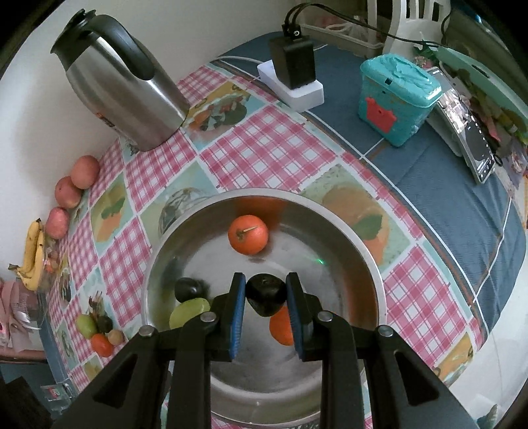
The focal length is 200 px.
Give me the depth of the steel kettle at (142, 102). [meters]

0.203 meters

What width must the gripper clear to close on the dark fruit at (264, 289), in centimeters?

2.5 centimeters

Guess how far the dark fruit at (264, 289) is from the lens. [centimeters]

10.9 centimeters

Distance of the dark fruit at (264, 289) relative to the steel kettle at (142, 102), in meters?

0.282 meters

